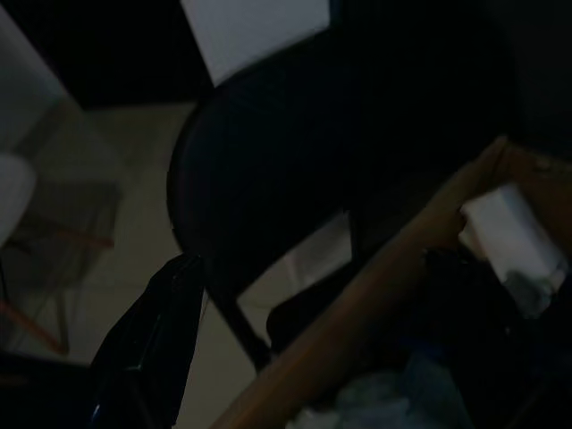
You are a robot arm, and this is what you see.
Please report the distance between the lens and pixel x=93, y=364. Roughly 6.9 cm.
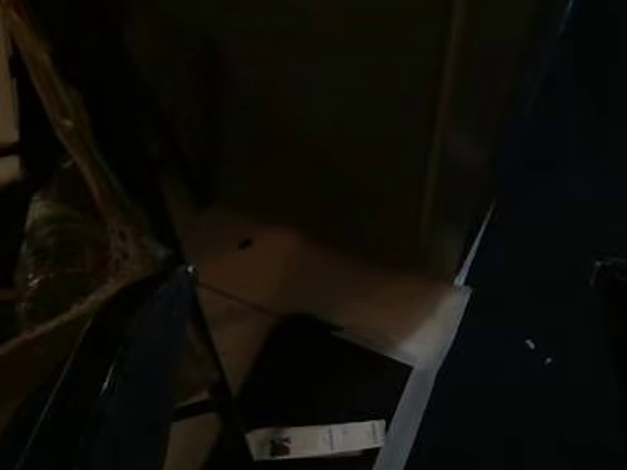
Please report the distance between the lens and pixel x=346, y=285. Roughly 86.6 cm.
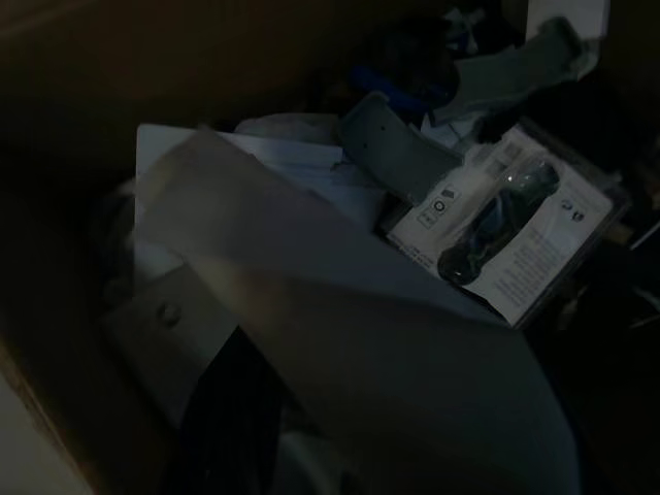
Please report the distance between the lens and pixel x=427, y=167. Roughly 23.4 cm.
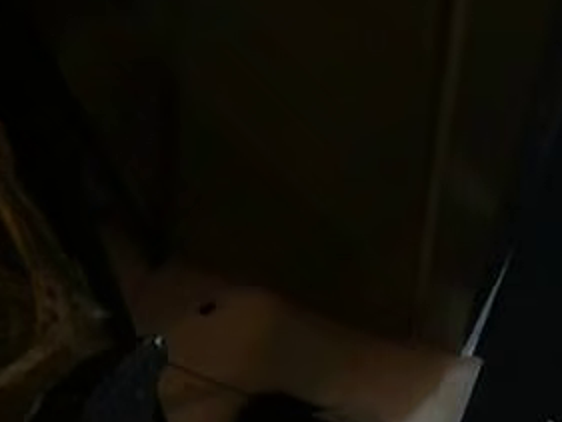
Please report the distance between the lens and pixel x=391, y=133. Roughly 58.7 cm.
